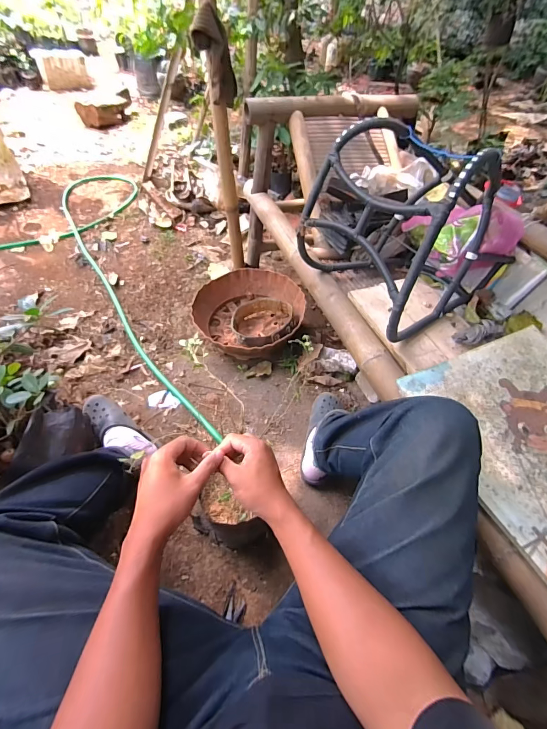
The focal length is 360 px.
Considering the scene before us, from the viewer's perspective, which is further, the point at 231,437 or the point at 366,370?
the point at 366,370

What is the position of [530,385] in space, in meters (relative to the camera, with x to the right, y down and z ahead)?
(0.523, 0.042, 0.726)

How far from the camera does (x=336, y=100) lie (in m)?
1.14

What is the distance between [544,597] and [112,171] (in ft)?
9.44

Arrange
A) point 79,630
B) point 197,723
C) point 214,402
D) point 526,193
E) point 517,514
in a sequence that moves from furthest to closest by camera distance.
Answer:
point 526,193 → point 214,402 → point 517,514 → point 79,630 → point 197,723

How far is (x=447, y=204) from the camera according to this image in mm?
559

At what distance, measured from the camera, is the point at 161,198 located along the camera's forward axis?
198.7cm

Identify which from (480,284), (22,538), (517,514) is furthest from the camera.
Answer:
(480,284)

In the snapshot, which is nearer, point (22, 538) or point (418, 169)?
point (22, 538)

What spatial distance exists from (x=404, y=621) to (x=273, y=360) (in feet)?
2.84

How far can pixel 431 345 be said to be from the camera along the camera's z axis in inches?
31.49

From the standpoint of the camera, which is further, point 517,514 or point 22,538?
point 517,514

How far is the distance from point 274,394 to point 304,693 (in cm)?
76.0

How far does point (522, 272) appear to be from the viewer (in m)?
0.89

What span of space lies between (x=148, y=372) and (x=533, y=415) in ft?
3.41

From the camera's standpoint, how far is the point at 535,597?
0.51m

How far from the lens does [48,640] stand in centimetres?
39.8

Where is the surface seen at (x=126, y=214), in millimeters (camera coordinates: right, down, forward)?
(-797, -809, 1928)

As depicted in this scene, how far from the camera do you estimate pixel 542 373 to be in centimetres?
73.9

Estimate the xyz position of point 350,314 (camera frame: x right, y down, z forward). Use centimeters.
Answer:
(18.3, -11.9, 84.9)

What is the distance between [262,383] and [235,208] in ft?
1.93

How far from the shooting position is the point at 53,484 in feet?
2.02

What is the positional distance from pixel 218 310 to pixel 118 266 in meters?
0.61
